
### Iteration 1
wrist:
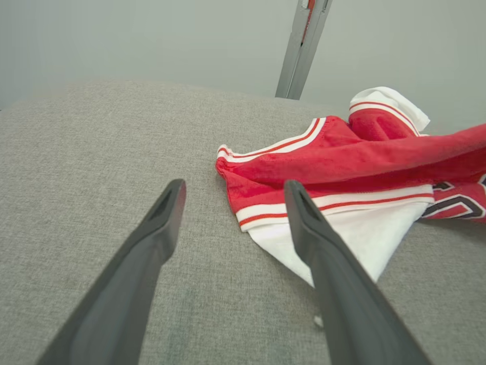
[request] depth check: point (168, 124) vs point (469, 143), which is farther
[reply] Point (168, 124).
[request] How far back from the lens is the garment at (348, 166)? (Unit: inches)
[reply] 8 inches.

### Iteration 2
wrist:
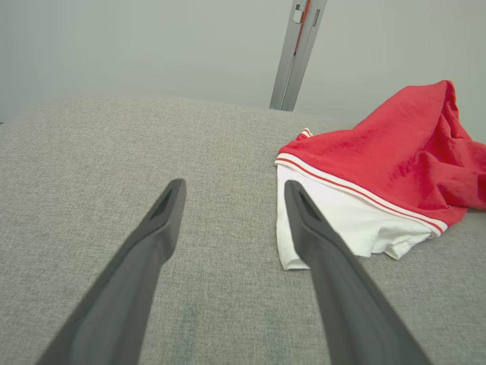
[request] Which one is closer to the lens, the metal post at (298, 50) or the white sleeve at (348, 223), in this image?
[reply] The white sleeve.
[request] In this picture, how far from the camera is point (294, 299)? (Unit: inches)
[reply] 7 inches.
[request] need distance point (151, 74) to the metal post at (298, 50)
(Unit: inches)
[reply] 16 inches.

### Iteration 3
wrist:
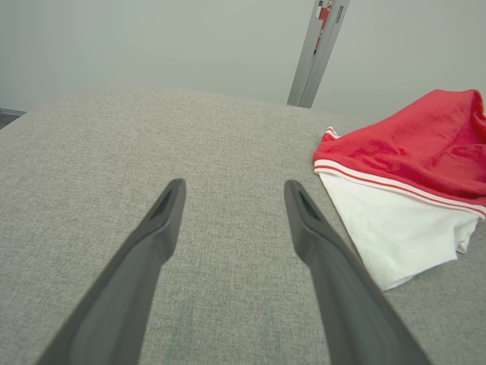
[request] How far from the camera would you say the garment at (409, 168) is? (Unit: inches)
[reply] 10 inches.
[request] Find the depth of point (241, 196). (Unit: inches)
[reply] 9 inches.
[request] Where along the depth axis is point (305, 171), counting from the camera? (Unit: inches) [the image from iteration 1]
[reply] 8 inches.
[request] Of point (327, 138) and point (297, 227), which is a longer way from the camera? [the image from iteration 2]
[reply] Point (327, 138).
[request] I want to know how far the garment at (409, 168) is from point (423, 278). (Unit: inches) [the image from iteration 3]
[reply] 4 inches.
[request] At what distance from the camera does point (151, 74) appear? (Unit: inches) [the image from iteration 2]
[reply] 26 inches.
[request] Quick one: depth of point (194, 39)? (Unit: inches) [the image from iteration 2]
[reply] 24 inches.
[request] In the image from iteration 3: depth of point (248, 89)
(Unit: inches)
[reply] 27 inches.
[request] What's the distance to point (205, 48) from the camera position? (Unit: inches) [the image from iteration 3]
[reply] 25 inches.
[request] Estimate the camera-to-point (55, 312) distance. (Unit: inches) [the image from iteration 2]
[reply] 5 inches.
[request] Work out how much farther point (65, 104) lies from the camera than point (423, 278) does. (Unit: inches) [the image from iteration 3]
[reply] 5 inches.
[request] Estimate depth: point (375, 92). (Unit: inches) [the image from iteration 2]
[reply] 27 inches.
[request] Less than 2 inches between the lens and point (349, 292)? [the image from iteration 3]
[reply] No.
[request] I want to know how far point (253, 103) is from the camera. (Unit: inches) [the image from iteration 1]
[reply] 14 inches.
